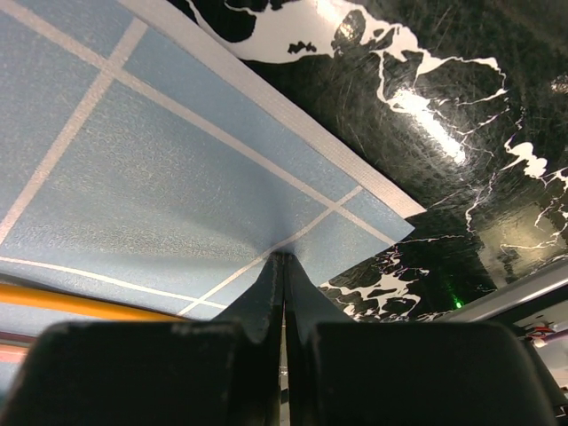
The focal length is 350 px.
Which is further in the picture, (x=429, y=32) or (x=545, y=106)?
(x=545, y=106)

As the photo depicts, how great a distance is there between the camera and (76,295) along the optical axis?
143 mm

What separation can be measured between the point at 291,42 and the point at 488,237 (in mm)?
148

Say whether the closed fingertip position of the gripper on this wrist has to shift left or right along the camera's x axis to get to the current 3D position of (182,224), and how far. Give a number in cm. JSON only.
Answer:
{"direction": "left", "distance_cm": 3.5}

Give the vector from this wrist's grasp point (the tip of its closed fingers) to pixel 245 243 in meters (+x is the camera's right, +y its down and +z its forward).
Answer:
(-0.015, -0.009, -0.012)

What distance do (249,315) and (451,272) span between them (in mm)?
158

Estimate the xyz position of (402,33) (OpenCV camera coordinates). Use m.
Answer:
(0.028, -0.045, 0.084)

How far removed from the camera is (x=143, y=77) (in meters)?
0.079

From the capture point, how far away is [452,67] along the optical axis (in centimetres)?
9.4

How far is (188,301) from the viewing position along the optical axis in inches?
6.48

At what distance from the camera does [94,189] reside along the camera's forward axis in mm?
102

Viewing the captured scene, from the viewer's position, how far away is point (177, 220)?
0.391 ft

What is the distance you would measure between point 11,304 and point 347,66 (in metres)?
0.155

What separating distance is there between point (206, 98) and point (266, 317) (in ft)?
0.183

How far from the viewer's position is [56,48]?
0.071 m

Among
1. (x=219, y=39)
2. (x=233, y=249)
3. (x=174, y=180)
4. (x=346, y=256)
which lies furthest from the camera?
(x=346, y=256)

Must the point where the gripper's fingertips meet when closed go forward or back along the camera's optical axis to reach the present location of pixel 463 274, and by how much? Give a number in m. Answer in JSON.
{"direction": "forward", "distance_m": 0.058}

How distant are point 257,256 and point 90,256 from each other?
0.063 metres

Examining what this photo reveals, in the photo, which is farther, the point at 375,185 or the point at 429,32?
the point at 375,185

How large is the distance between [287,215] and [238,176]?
0.028 metres

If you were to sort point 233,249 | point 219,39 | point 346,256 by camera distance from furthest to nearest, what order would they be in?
point 346,256
point 233,249
point 219,39

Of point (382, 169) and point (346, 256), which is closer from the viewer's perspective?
point (382, 169)

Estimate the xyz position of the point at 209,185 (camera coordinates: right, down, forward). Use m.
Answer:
(-0.024, -0.010, 0.110)

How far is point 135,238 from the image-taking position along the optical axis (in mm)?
122

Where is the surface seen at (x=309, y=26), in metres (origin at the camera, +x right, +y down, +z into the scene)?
(0.005, -0.043, 0.078)

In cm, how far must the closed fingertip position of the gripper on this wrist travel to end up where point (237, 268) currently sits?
2.0

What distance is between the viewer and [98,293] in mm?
145
